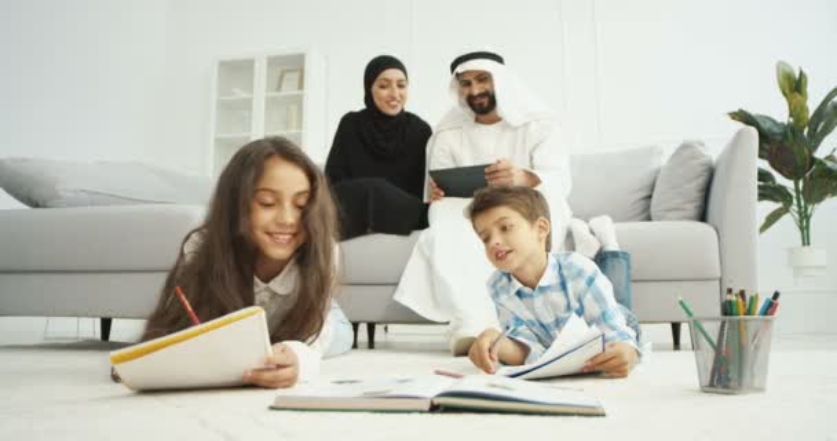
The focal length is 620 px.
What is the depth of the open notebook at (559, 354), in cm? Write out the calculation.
Opposite edges: (504, 376), (583, 318)
Physical size across the line of sight ≈ 18.0 cm
Apparent size = √((583 − 504)² + (376 − 318)²) = 98 px
Distance from the camera = focal length × physical size / apparent size = 620 × 18.0 / 98 = 113.9 cm
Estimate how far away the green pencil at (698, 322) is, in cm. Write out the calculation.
Opposite edges: (678, 297), (715, 349)
Physical size across the line of sight ≈ 9.9 cm
Apparent size = √((715 − 678)² + (349 − 297)²) = 64 px
Distance from the camera = focal length × physical size / apparent size = 620 × 9.9 / 64 = 95.9 cm
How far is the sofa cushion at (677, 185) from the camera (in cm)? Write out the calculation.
Opposite edges: (690, 140), (675, 220)
Physical size across the line of sight ≈ 32.0 cm
Apparent size = √((690 − 675)² + (220 − 140)²) = 81 px
Distance from the camera = focal length × physical size / apparent size = 620 × 32.0 / 81 = 244.9 cm
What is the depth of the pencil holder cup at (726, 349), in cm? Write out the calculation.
Opposite edges: (688, 323), (774, 323)
Physical size across the line of sight ≈ 13.4 cm
Apparent size = 774 − 688 = 86 px
Distance from the camera = focal length × physical size / apparent size = 620 × 13.4 / 86 = 96.6 cm
